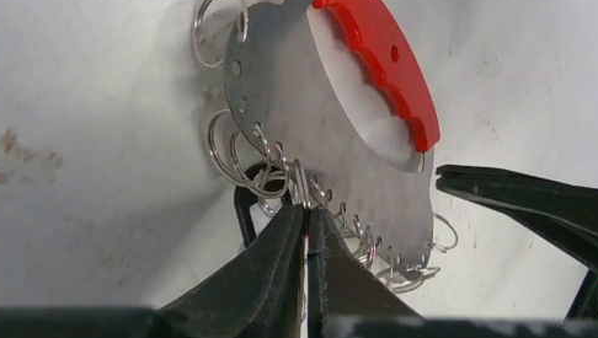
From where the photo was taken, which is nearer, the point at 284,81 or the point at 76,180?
the point at 76,180

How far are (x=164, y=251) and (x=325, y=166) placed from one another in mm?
62

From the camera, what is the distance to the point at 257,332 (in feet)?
0.22

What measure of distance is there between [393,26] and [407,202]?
0.248 ft

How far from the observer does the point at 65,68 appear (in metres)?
0.13

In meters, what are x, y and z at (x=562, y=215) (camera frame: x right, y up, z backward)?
(0.077, -0.014, -0.151)

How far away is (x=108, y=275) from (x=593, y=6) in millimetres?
414

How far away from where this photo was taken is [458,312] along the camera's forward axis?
301 millimetres

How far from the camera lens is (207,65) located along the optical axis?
0.16 meters

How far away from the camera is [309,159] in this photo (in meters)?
0.18

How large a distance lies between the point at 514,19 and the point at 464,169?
0.17 metres

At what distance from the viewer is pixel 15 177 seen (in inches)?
5.01

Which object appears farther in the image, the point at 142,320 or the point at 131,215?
the point at 131,215

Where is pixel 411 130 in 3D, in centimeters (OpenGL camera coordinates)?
(5.0, 1.7, -23.4)

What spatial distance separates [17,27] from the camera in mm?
123

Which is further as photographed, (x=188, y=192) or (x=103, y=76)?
(x=188, y=192)

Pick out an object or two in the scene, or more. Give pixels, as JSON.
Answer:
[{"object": "band", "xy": [241, 205]}]

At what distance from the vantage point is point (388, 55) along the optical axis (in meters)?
0.21
